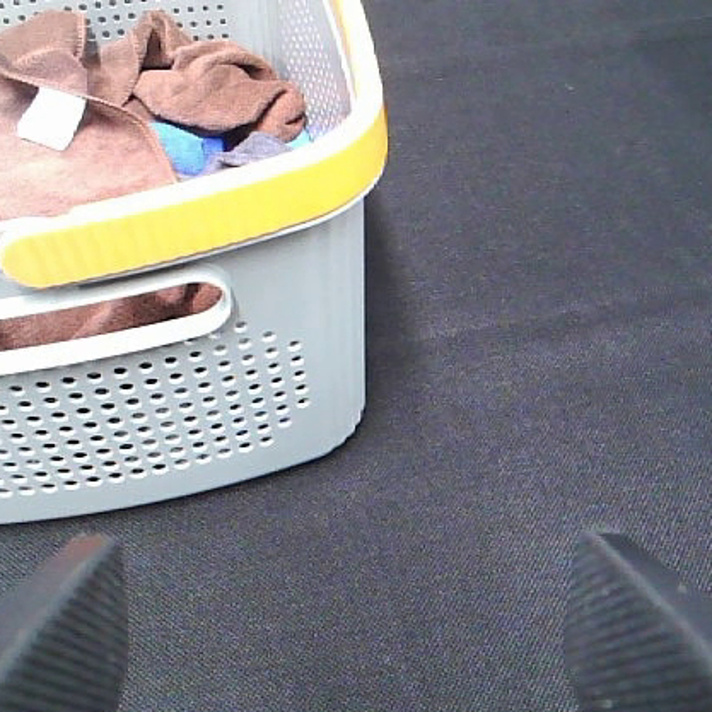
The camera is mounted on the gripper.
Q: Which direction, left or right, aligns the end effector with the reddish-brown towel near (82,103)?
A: That's left.
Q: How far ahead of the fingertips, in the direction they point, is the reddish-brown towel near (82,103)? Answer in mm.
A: 389 mm in the pointing direction.
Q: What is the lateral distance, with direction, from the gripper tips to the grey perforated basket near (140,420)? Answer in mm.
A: Roughly 86 mm left for the grey perforated basket near (140,420).
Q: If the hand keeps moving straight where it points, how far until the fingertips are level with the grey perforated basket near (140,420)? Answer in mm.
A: 239 mm.
